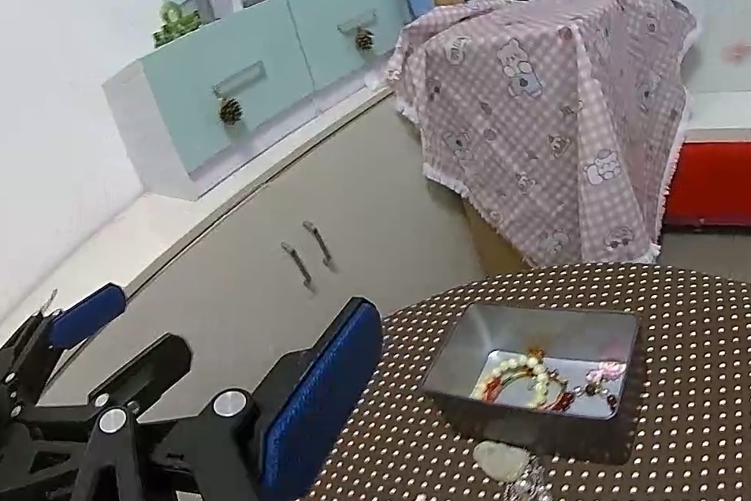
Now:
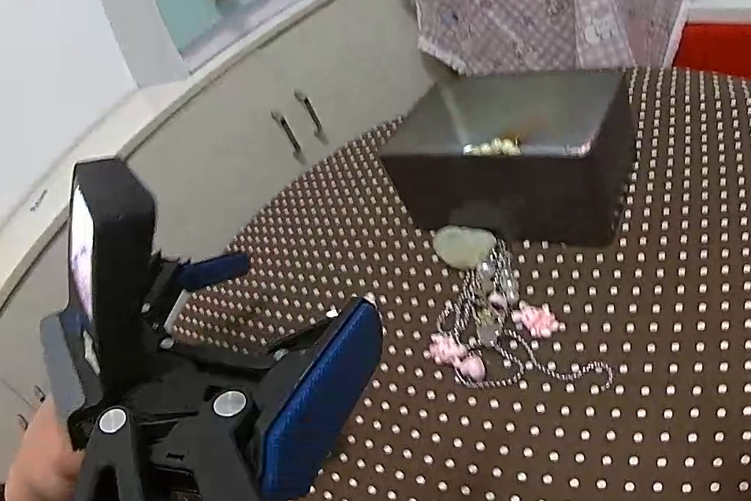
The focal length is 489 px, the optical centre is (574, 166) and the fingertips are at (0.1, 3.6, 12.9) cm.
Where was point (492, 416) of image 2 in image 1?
out of view
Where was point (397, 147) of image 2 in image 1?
[438, 379]
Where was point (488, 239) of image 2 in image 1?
[522, 456]
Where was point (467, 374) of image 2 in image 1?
out of view
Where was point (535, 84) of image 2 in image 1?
[560, 313]
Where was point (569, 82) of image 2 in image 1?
[592, 313]
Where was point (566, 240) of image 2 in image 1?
[590, 457]
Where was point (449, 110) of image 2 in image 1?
[476, 322]
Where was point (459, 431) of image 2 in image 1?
out of view
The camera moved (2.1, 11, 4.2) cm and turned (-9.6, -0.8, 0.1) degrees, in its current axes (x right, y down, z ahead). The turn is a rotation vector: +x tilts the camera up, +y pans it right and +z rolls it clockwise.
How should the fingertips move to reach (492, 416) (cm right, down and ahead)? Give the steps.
In image 1: out of view, so can't triangulate
Depth by eye: about 20.7 cm
Right of the camera: about -3.9 cm
Down from the camera: about 11.8 cm
Offset = (right, down, depth) - fingertips = (-3.9, 11.8, 20.7) - (0.1, 3.6, 12.9) = (-4.0, 8.2, 7.8) cm
Would closing now pinch that exact spot? no
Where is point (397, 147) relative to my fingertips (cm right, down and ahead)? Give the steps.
In image 1: (438, 379)
Lens distortion: too large to triangulate
Depth by eye: about 28.6 cm
Right of the camera: about -10.9 cm
Down from the camera: about -1.2 cm
Offset = (right, down, depth) - fingertips = (-10.9, -1.2, 28.6) - (0.1, 3.6, 12.9) = (-11.0, -4.8, 15.7) cm
Would closing now pinch that exact spot? no
